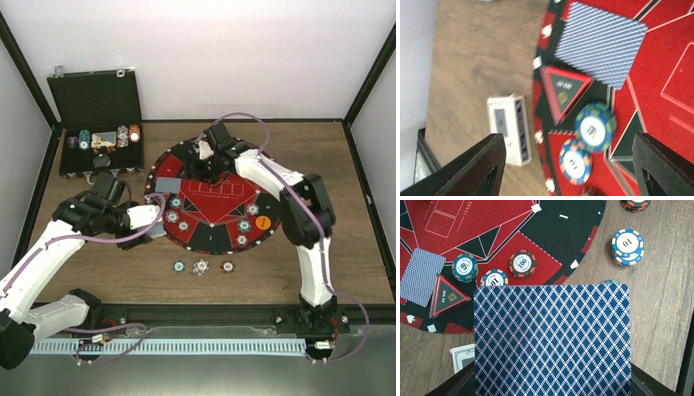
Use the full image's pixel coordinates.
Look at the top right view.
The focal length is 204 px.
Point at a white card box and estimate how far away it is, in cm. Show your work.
Location: (510, 129)
Edge pixels: (504, 96), (513, 165)
Size in the image = √((513 - 504)² + (165 - 96)²) = 70 px
Physical size ≈ 9.2 cm
Distance from the camera = focal length · physical size / size in the image = 204 · 9.2 / 70 = 26.8 cm
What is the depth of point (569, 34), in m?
0.22
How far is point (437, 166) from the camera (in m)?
0.50
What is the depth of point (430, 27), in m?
0.51
